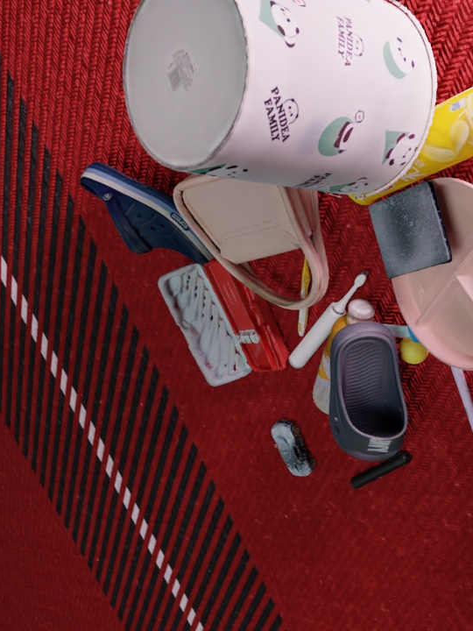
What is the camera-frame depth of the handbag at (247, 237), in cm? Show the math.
Edges: (174, 203), (318, 203)
Actual size parallel to the image plane ≈ 19.5 cm
Size in pixels = 318 - 174 = 144 px
Focal length ≈ 800 px
Distance from the camera = focal length · actual size / size in pixels = 800 · 19.5 / 144 = 108.3 cm
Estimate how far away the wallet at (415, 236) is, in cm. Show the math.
Edges: (398, 192), (420, 270)
Actual size parallel to the image plane ≈ 9.7 cm
Size in pixels = √((420 - 398)² + (270 - 192)²) = 81 px
Distance from the camera = focal length · actual size / size in pixels = 800 · 9.7 / 81 = 95.8 cm
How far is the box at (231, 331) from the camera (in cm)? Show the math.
Edges: (192, 264), (249, 374)
Actual size parallel to the image plane ≈ 19.1 cm
Size in pixels = √((249 - 192)² + (374 - 264)²) = 124 px
Distance from the camera = focal length · actual size / size in pixels = 800 · 19.1 / 124 = 123.2 cm
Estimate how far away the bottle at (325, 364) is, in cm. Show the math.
Edges: (365, 300), (315, 405)
Actual size parallel to the image plane ≈ 16.4 cm
Size in pixels = √((365 - 315)² + (405 - 300)²) = 116 px
Distance from the camera = focal length · actual size / size in pixels = 800 · 16.4 / 116 = 113.1 cm
